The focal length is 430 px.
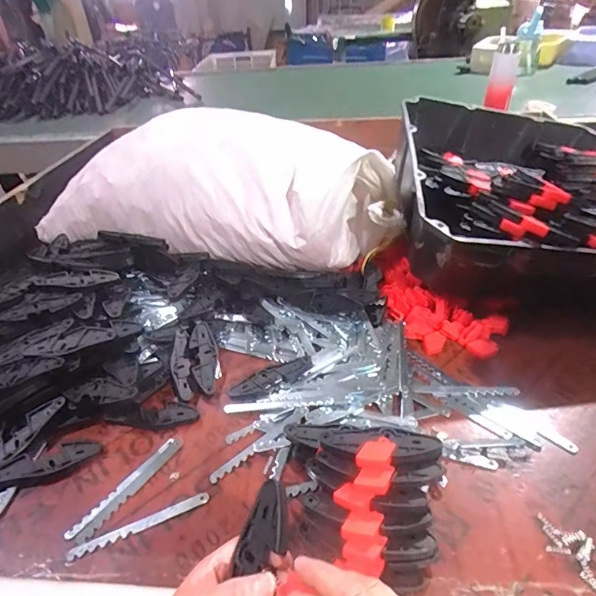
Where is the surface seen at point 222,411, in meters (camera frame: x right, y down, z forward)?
(-0.104, 0.156, 0.587)

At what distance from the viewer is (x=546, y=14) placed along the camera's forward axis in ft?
7.047

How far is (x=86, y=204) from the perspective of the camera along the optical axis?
2.732ft

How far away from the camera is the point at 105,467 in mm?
526

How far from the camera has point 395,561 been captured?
1.333 feet

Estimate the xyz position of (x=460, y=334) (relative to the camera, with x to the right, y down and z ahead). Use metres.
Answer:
(0.254, 0.057, 0.666)

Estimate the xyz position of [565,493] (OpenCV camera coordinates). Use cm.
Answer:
(29.5, 21.5, 47.1)

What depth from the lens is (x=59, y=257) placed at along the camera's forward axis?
77.4 cm

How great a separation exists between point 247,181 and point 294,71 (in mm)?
694

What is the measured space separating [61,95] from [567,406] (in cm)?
193.6

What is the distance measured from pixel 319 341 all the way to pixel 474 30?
210.9cm

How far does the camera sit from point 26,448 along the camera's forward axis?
1.758 feet

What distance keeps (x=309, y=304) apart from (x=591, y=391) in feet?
1.367

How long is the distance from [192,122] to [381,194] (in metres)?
0.388

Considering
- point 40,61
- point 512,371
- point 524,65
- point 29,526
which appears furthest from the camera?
point 524,65

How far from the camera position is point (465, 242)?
0.578 metres

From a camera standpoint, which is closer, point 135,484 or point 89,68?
point 135,484

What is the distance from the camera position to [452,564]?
42.3 cm

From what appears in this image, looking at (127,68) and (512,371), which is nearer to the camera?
(512,371)

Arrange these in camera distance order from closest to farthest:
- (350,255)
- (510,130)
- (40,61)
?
(350,255) → (510,130) → (40,61)

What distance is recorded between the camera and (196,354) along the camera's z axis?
2.128 feet

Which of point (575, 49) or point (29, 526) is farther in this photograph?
point (575, 49)

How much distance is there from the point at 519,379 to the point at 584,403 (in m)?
0.080
